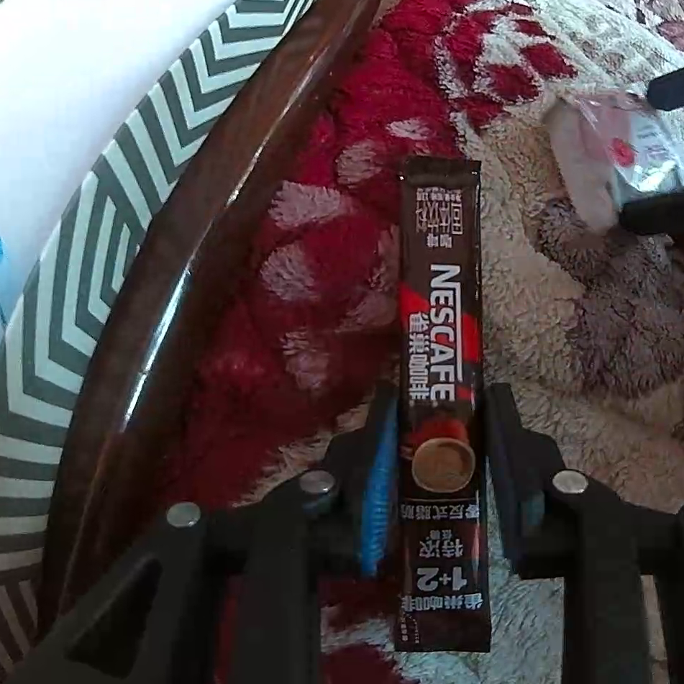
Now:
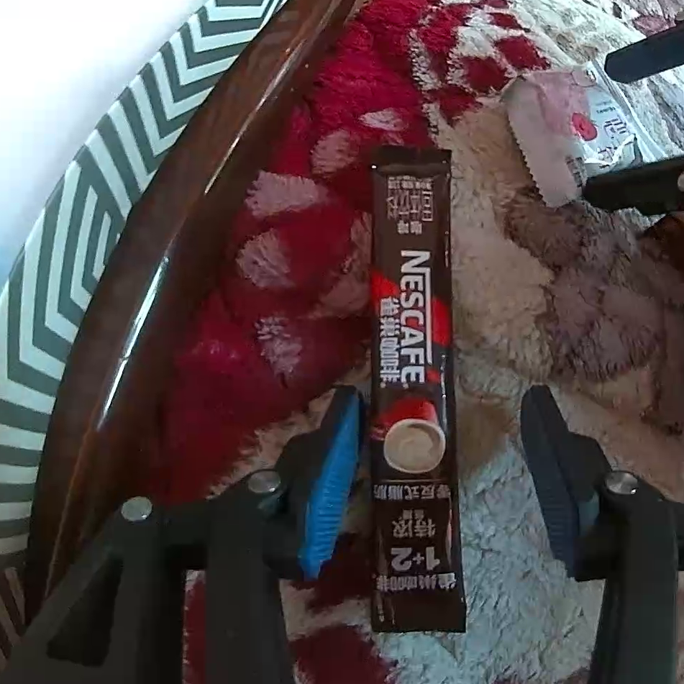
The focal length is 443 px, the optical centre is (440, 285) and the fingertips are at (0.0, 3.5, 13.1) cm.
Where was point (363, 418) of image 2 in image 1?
[397, 431]
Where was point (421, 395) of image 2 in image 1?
[451, 414]
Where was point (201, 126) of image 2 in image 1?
[223, 135]
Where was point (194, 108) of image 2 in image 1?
[216, 117]
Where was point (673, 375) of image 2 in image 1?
out of view
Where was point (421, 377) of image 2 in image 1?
[451, 396]
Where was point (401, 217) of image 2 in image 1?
[430, 230]
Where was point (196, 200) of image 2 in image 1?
[219, 210]
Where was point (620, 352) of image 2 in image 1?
[652, 367]
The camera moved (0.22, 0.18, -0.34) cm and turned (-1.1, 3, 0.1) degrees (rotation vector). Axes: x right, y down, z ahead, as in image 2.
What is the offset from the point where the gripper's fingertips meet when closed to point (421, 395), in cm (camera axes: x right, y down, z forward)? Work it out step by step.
Same point in image 1: (451, 414)
Lens distortion: small
Without the rotation = (451, 414) rotated by (1.1, -3, -0.1) degrees = (428, 405)
Disparity in y = 405 - 395 = 10 px
Pixels from centre = 405 - 285 = 120 px
Depth = (focal length · move down - pixels from centre · move ahead) / disparity = (443 · 0.18 - 120 · (-0.34)) / 10 = (79.74 - (-40.8)) / 10 = 120.54 / 10 = 12.1 cm
Right of the camera = (x - centre x) · depth / focal length = (421 - 440) · 12.1 / 443 = -0.5 cm
Down from the camera = (y - centre y) · depth / focal length = (395 - 285) · 12.1 / 443 = 3.0 cm
Offset = (right, down, depth) - fingertips = (-0.5, 3.0, 12.1) - (0.0, 3.5, 13.1) = (-0.5, -0.5, -1.0) cm
Would the fingertips close on that exact spot? yes
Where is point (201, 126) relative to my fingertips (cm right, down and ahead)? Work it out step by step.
Same point in image 1: (223, 135)
Lens distortion: too large to triangulate
Depth ≈ 12.9 cm
Right of the camera ≈ -8.2 cm
Down from the camera ≈ -5.5 cm
Offset = (right, down, depth) - fingertips = (-8.2, -5.5, 12.9) - (0.0, 3.5, 13.1) = (-8.2, -9.0, -0.2) cm
Would the fingertips close on that exact spot? no
